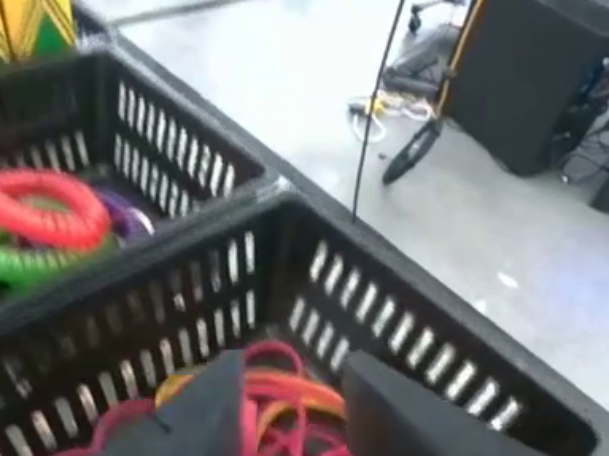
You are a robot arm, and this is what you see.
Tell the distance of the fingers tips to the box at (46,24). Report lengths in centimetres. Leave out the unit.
18.6
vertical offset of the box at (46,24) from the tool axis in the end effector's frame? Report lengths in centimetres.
8.2 up
